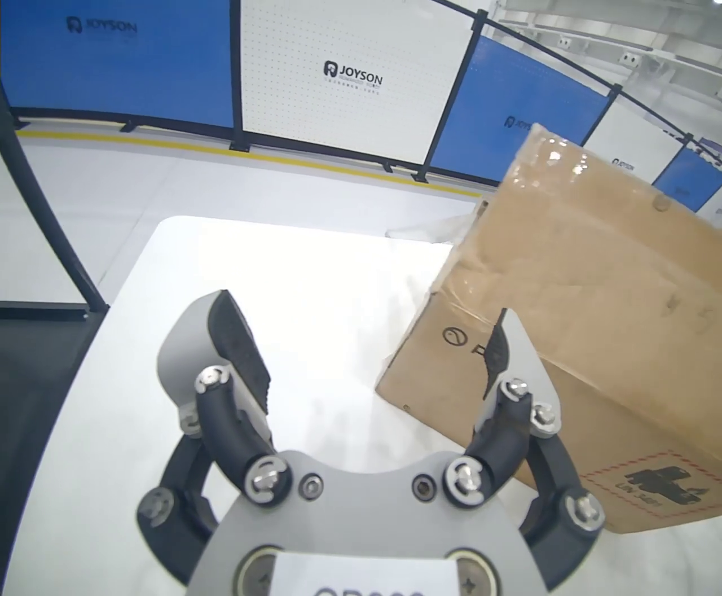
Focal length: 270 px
For this image, determine the depth of pixel (x=498, y=34). Tell me briefly.

Along the camera's viewing axis, pixel (x=498, y=34) is 5.5 feet out.

Tell me the distance between the camera and pixel (x=427, y=149). Tell me briefly.

The distance between the lens and pixel (x=427, y=149) is 7.2 feet.

distance from pixel (x=266, y=586) to pixel (x=426, y=257)? Use a full sentence.

The direct distance between pixel (x=266, y=586) and pixel (x=426, y=257) works out to 1.6 feet.

Any idea how far pixel (x=92, y=491) is from pixel (x=403, y=224)? Tell me briefly.

The Euclidean distance from pixel (x=92, y=491) to pixel (x=403, y=224) measures 6.0 feet.

How far from the camera would you say pixel (x=92, y=491) is? Use a full sentence.

From where the picture was taken, pixel (x=92, y=491) is about 0.6 feet away.

What's the depth of pixel (x=302, y=115) in this frame? Tell me briefly.

Pixel (x=302, y=115) lies at roughly 6.1 feet from the camera.

Pixel (x=426, y=257) is how far from the camera? Tell me briefly.

From the lens, pixel (x=426, y=257) is about 1.7 feet away.

Can you tell how far pixel (x=403, y=224) is from the camera? Tell me briefly.

Along the camera's viewing axis, pixel (x=403, y=224) is 6.0 feet out.

